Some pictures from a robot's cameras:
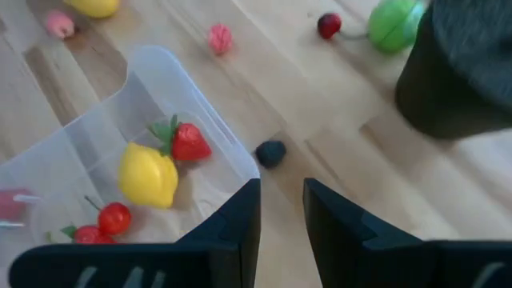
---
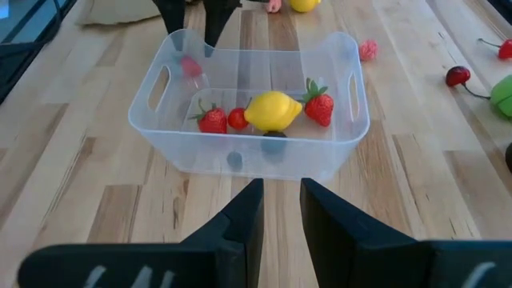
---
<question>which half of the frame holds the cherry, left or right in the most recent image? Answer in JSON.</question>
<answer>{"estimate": "right"}</answer>
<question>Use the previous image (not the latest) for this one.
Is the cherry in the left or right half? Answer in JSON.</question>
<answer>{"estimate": "left"}</answer>
